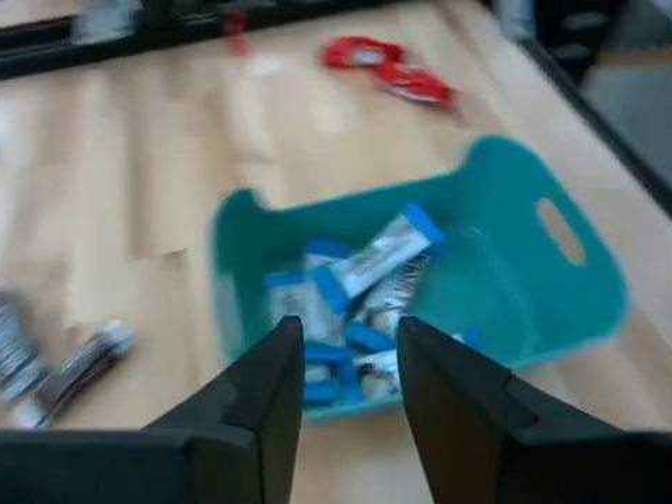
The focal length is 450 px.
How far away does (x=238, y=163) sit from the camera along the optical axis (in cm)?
39.3

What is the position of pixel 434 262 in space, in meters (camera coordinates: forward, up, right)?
(0.328, -0.008, 0.070)

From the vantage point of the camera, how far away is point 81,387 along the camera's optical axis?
0.278 metres

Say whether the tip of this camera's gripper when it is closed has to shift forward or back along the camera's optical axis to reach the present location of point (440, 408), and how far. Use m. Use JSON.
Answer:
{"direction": "back", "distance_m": 0.030}

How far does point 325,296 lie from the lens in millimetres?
294

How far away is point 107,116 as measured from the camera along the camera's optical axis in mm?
430

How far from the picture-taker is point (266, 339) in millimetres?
90

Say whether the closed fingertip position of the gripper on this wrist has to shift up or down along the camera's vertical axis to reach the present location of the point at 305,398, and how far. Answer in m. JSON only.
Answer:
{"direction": "down", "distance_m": 0.067}

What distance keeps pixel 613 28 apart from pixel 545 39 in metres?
0.103

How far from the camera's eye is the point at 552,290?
28.3 centimetres

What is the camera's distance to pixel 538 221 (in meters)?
0.287

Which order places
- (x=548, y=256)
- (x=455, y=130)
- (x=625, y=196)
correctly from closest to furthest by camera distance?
(x=548, y=256), (x=625, y=196), (x=455, y=130)

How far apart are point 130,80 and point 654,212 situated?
1.610ft

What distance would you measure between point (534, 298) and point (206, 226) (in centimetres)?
24.2

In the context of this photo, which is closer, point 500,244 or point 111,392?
point 111,392

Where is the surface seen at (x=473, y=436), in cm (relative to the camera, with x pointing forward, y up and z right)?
(6.8, -2.7, 2.0)

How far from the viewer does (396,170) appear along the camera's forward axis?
0.385 m

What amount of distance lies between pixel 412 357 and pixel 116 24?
523 millimetres

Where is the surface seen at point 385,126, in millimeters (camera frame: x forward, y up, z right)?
(415, 113, 44)

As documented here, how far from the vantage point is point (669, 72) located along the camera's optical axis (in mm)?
1804

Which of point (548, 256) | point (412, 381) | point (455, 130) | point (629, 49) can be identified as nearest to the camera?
point (412, 381)

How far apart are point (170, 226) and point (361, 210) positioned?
15.5 centimetres

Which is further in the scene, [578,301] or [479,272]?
[479,272]

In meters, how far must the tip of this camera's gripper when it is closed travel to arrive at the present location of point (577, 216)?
0.202

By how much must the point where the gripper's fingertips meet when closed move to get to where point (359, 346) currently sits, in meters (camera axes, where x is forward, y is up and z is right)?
(0.177, -0.040, 0.010)

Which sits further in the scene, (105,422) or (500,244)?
(500,244)

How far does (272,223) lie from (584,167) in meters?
0.267
